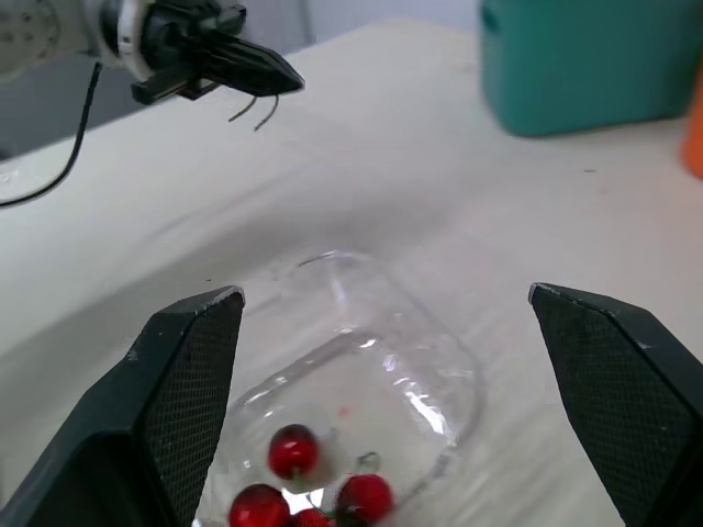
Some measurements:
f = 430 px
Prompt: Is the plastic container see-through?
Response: Yes, the plastic container is see-through.

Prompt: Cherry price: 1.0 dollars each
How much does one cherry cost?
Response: One cherry costs 1.0 dollars.

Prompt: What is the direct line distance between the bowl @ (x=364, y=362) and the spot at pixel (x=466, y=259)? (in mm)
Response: 129

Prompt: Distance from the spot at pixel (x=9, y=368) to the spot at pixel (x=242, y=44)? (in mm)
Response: 326

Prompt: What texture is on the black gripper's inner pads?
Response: Mesh

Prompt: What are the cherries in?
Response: The cherries are in a clear plastic container.

